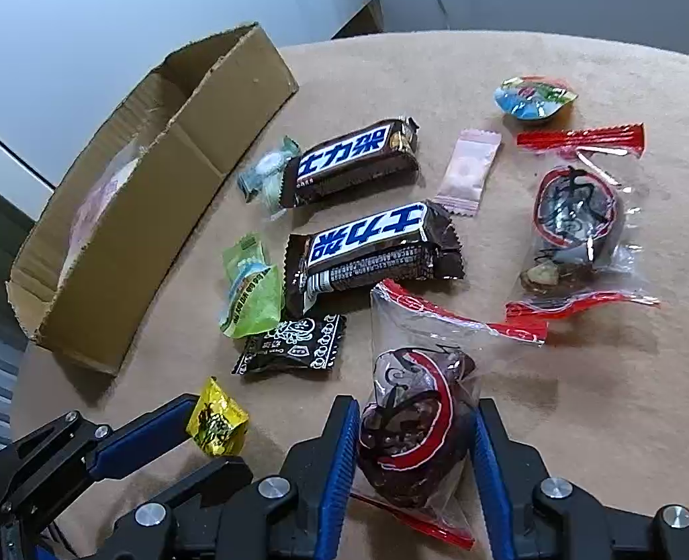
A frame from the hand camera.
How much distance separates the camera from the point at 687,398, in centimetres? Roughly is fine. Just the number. 10
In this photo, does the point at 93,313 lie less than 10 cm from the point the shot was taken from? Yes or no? No
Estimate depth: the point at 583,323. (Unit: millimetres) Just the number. 131
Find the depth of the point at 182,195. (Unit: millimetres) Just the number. 244
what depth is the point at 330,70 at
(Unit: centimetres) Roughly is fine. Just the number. 29
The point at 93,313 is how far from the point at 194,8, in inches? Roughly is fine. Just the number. 17
